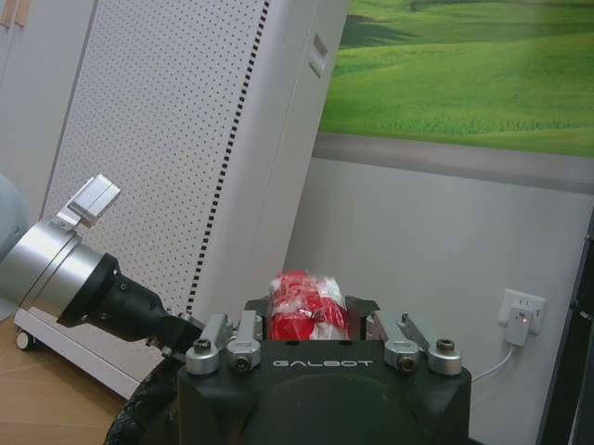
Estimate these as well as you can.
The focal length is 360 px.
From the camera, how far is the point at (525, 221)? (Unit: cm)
approx. 86.7 cm
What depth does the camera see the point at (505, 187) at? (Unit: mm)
approx. 895 mm
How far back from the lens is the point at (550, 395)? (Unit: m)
approx. 0.708 m
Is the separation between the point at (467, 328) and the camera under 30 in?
no
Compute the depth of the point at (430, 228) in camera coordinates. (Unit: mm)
approx. 967 mm
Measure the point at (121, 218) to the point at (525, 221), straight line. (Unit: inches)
approx. 36.5 in
